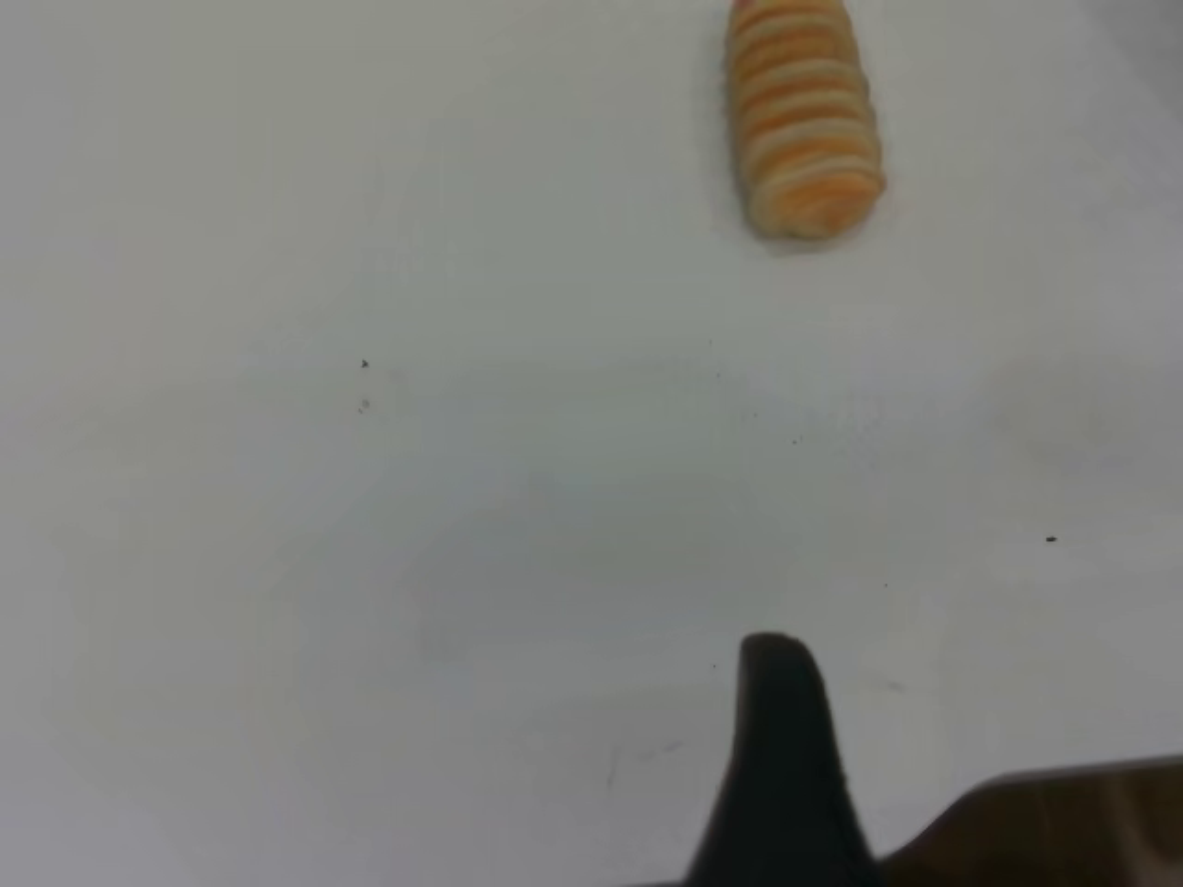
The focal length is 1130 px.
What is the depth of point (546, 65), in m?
0.581
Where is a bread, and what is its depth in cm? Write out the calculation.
Position in the image: (803, 119)
Edge pixels: (732, 127), (869, 106)
Size in the image = sqrt((869 - 732)^2 + (127 - 106)^2) = 139 px
Actual size: about 6.2 cm
Distance = focal length * actual size / size in the image = 1130 * 6.2 / 139 = 50.4 cm
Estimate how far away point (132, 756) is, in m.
0.430
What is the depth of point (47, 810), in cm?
42.3
